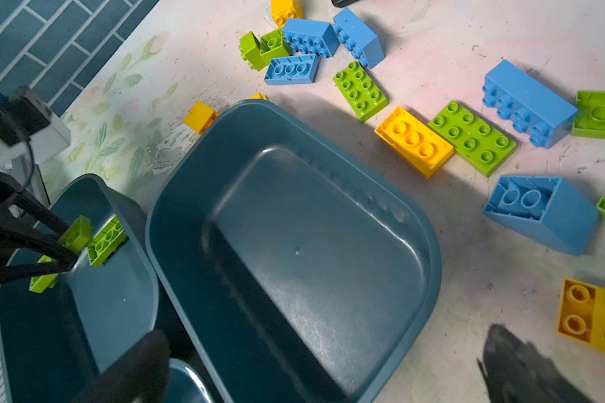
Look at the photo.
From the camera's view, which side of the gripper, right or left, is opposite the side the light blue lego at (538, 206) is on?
Left

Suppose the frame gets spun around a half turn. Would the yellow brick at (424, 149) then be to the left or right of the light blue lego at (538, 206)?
Right

